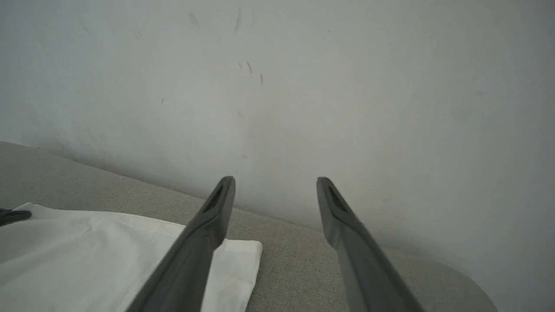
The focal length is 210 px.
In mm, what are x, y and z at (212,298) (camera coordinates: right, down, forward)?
(-71, 163, 238)

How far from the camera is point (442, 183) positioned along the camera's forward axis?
0.33 meters

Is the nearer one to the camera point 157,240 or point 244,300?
point 244,300

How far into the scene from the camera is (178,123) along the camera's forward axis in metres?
0.40

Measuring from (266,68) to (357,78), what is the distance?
0.391 feet

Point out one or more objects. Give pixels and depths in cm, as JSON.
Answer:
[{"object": "pale wall", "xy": [277, 87], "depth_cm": 30.3}]

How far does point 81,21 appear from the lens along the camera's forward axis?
316mm

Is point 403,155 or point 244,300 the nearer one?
point 244,300

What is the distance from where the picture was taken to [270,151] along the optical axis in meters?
0.38

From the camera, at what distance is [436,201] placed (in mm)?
356

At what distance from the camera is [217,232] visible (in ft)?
0.28

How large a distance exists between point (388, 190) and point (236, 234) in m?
0.27

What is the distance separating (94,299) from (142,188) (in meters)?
0.19

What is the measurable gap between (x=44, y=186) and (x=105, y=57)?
24.4cm

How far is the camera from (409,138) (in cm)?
30.0

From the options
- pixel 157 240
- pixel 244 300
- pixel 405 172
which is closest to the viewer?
pixel 244 300

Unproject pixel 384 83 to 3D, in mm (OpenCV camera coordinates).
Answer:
(137, -89, 264)

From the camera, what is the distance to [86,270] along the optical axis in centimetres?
24.6
